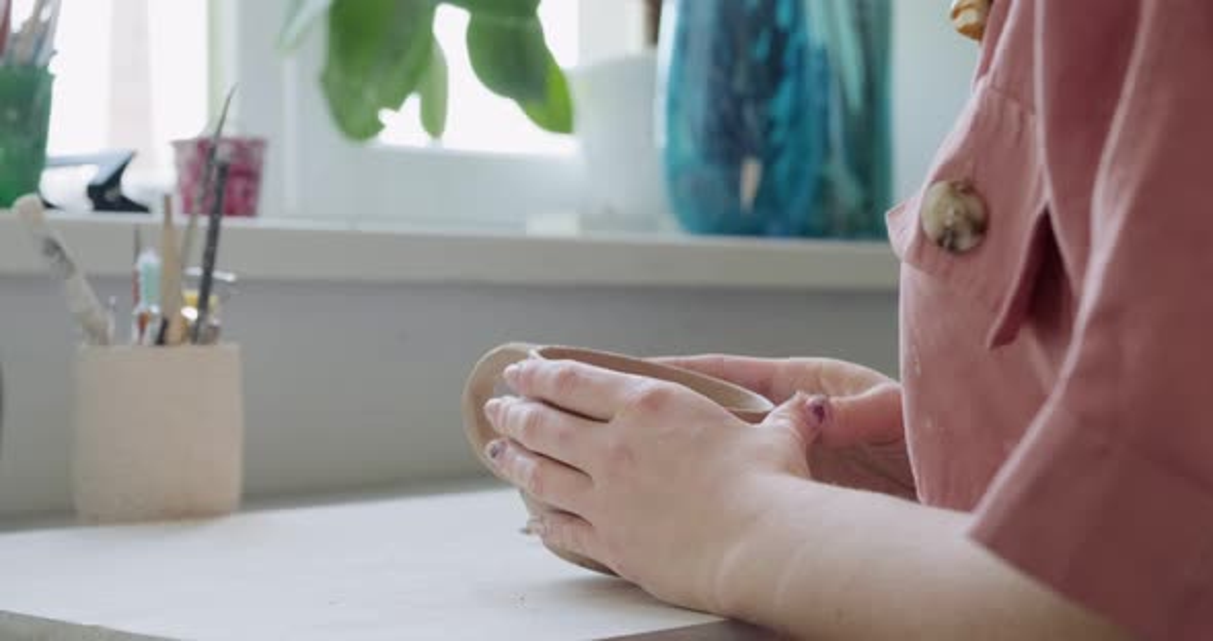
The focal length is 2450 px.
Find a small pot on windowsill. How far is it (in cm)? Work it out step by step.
Pixel: (619, 142)
Edge pixels: (611, 58), (630, 229)
Apparent size = sqrt((630 - 611)^2 + (229 - 58)^2) = 172 px
Real size: about 13.2 cm
Distance from the camera = focal length * real size / apparent size = 2450 * 13.2 / 172 = 188.0 cm
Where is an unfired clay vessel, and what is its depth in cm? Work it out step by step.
Pixel: (607, 360)
Edge pixels: (463, 409), (763, 397)
Apparent size = sqrt((763 - 463)^2 + (409 - 397)^2) = 300 px
Real size: about 13.6 cm
Distance from the camera = focal length * real size / apparent size = 2450 * 13.6 / 300 = 111.1 cm
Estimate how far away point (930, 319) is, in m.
0.976
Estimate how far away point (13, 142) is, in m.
1.446
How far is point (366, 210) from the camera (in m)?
1.825
